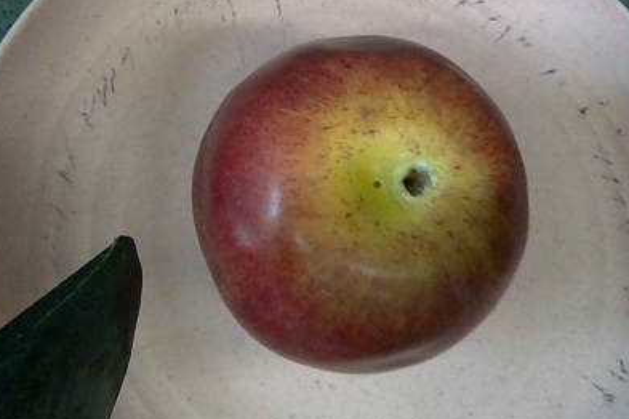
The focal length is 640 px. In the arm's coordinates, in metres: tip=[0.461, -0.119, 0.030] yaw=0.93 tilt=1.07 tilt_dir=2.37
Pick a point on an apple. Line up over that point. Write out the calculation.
Apple: at (360, 213)
Where the gripper would land: (355, 297)
Gap right in the picture ≈ -0.001 m
Gap up in the picture ≈ 0.014 m
Picture right, in the arm's axes = (cos(yaw), sin(yaw)) = (cos(0.93), sin(0.93)) = (0.598, 0.802)
Picture up, in the arm's axes = (-sin(yaw), cos(yaw)) = (-0.802, 0.598)
Move = gap right × picture right + gap up × picture up = -0.001 × (0.598, 0.802) + 0.014 × (-0.802, 0.598) = (-0.012, 0.008) m
New position = tip + move = (0.461, -0.119) + (-0.012, 0.008) = (0.449, -0.111) m
Length of the move = √((-0.012)² + 0.008²) = 0.014 m
Lined up before moving (within 0.02 m)? 0.014 < 0.02, so yes
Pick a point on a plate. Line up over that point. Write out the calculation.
Plate: at (556, 405)
Where the gripper would land: (355, 297)
Gap right in the picture ≈ 0.078 m
Gap up in the picture ≈ -0.008 m
Picture right, in the arm's axes = (cos(yaw), sin(yaw)) = (cos(0.93), sin(0.93)) = (0.598, 0.802)
Picture up, in the arm's axes = (-sin(yaw), cos(yaw)) = (-0.802, 0.598)
Move = gap right × picture right + gap up × picture up = 0.078 × (0.598, 0.802) + (-0.008) × (-0.802, 0.598) = (0.053, 0.058) m
New position = tip + move = (0.461, -0.119) + (0.053, 0.058) = (0.514, -0.061) m
Length of the move = √(0.053² + 0.058²) = 0.079 m
Lined up before moving (within 0.02 m)? 0.079 ≥ 0.02, so no
